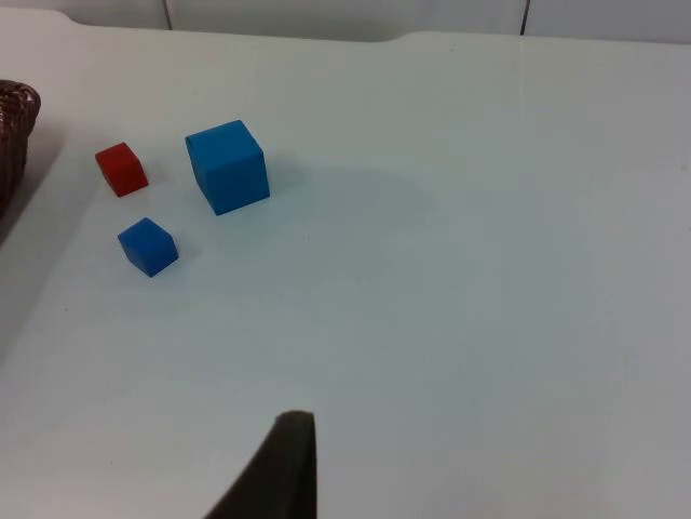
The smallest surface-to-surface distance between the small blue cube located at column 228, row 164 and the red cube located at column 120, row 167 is 4.9 centimeters.
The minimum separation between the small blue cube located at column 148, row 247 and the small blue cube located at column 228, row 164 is 4.6 centimeters.
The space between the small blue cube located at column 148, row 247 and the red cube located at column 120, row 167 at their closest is 6.9 centimeters.
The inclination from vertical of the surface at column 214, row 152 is 89 degrees.
